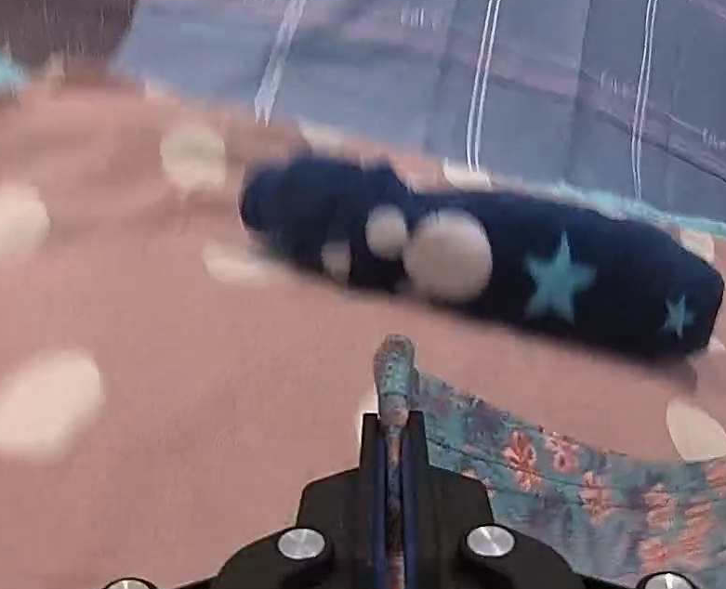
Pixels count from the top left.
Pick the nearer of point (534,160) and point (695,280).

point (695,280)

Locate the pink dotted bedspread with one point. If something is missing from the image, reply "not visible".

(33,333)

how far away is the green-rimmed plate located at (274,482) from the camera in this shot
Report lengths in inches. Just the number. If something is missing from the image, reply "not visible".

not visible

